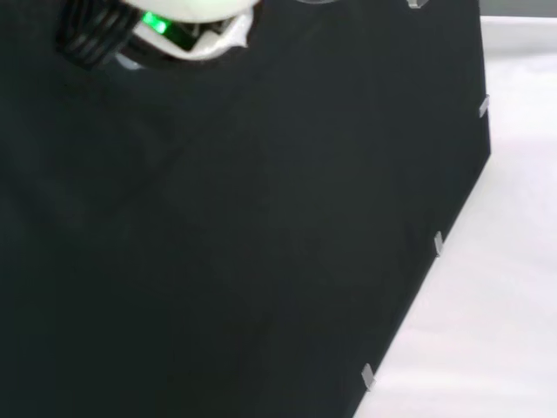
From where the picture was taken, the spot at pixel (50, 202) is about 32.5 cm away.
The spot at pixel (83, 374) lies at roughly 36.6 cm from the camera.
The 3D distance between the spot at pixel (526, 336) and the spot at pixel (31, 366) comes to 64.3 cm.
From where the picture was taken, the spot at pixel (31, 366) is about 33.4 cm away.
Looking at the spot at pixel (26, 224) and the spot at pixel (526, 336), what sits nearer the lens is the spot at pixel (26, 224).
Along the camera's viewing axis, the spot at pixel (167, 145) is 39.0 cm out.
